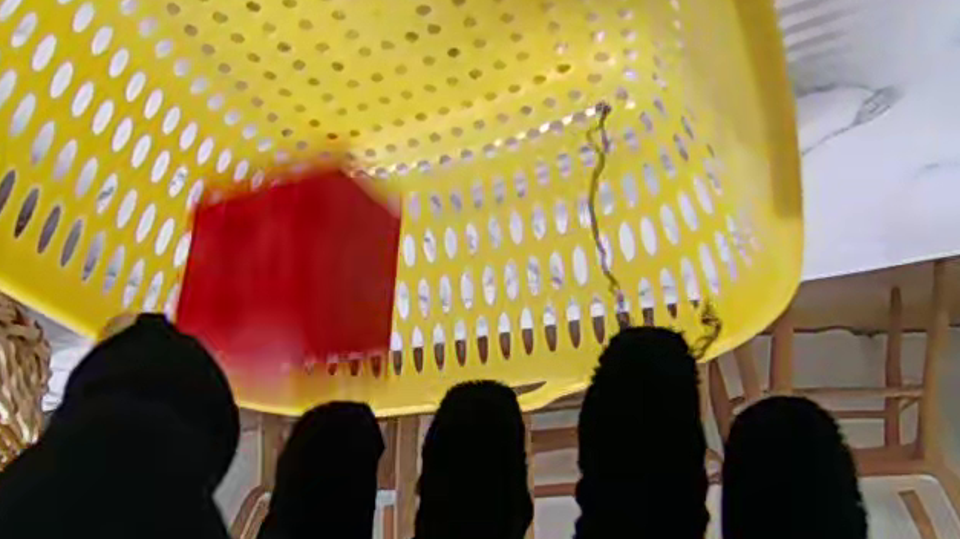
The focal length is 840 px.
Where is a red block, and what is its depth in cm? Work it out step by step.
Position in the image: (291, 268)
Opposite edges: (186, 261), (395, 281)
Span in pixels = √((395 − 186)² + (281 − 261)²) = 210 px
Real span ≈ 5.6 cm
Depth = focal length × real span / span in pixels = 840 × 5.6 / 210 = 22.4 cm
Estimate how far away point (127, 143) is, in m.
0.206
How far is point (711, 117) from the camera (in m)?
0.184
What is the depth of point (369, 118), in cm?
22.8
